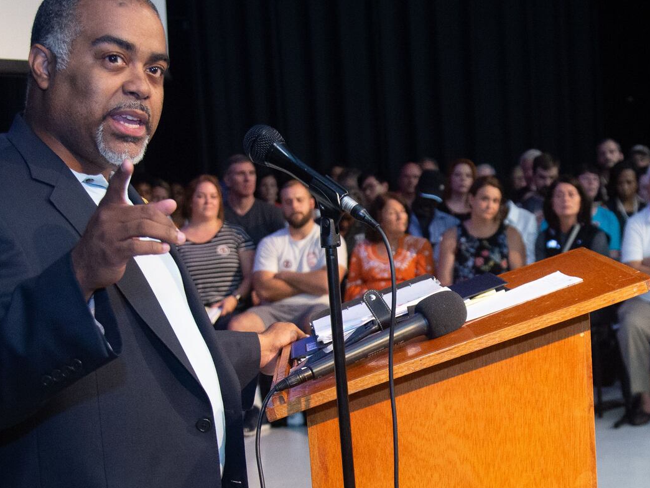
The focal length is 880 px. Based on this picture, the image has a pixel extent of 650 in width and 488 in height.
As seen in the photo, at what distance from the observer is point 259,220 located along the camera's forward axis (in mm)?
5692

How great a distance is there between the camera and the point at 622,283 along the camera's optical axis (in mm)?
1458

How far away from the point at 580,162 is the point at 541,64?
3.66 feet

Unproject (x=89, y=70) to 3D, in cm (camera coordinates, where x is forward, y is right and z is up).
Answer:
(128, -33, 24)

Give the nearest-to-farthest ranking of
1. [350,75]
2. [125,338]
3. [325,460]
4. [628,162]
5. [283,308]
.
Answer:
1. [125,338]
2. [325,460]
3. [283,308]
4. [628,162]
5. [350,75]

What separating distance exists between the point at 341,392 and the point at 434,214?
4.81 meters

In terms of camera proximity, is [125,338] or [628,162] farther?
[628,162]

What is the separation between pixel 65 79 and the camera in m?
1.29

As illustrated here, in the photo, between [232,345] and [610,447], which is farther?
[610,447]

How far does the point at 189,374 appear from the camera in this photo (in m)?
1.23

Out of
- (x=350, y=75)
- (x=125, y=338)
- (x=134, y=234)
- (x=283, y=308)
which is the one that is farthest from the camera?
(x=350, y=75)

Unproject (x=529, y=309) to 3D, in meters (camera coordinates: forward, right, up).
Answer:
(1.47, 0.35, -0.11)

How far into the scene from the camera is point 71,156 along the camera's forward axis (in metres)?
1.31

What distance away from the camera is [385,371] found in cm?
132

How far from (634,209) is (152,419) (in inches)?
203

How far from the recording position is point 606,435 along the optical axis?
4117mm

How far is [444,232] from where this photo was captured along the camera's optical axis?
5.24m

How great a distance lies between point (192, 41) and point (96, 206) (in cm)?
753

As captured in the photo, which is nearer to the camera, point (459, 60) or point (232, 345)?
point (232, 345)

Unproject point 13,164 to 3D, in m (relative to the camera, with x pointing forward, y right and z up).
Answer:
(1.23, -0.42, 0.11)

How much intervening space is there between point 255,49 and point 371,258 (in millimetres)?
4292

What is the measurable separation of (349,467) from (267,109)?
761 centimetres

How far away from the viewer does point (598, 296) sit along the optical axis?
1409 mm
